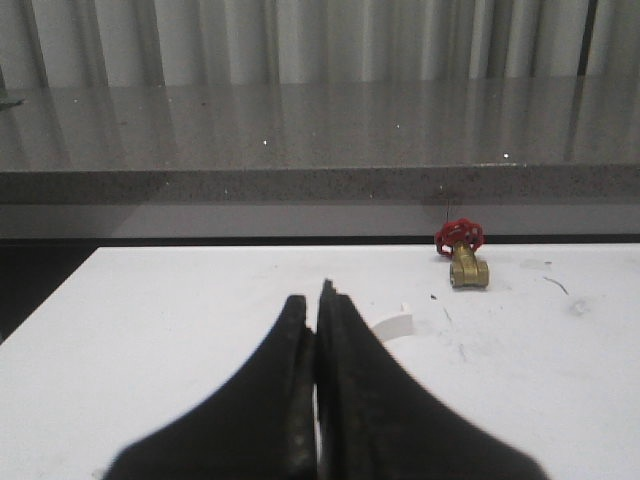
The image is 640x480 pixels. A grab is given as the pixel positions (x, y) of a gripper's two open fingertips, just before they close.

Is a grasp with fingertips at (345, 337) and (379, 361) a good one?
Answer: No

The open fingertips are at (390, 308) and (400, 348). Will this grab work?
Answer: Yes

